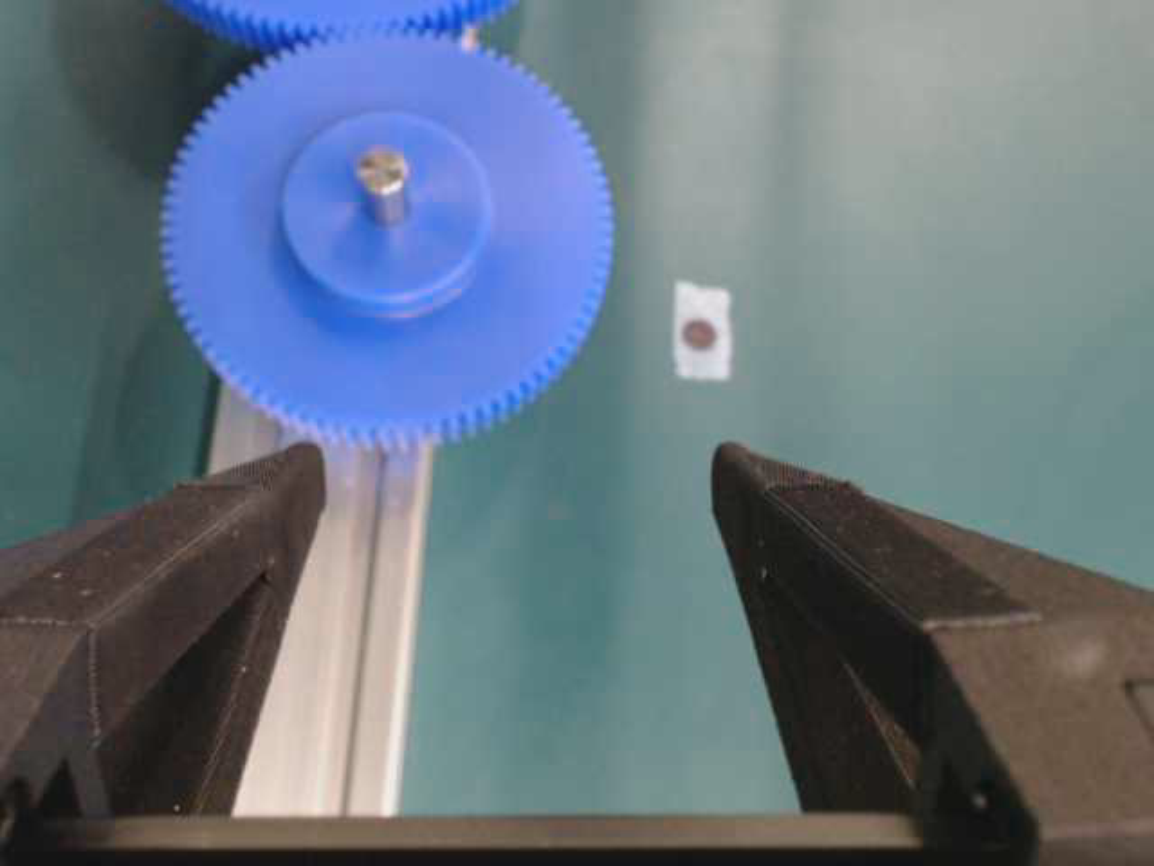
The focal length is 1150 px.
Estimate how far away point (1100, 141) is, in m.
0.399
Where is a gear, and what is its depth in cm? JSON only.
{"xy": [410, 332], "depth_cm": 30.1}
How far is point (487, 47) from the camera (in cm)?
39.0
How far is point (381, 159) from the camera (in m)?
0.286
